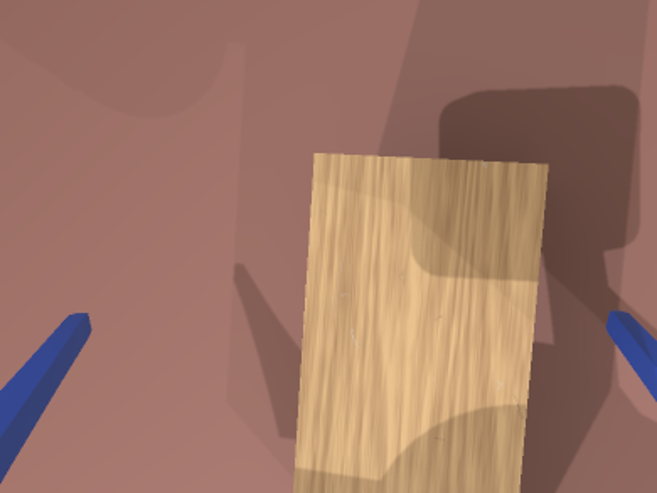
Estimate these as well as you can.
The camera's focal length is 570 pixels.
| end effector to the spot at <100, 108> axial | 4.1in. |
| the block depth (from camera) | 4.8in. |
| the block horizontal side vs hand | Right. |
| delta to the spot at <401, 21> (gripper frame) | Right: 0.7in, then up: 2.0in, then forward: 3.1in. |
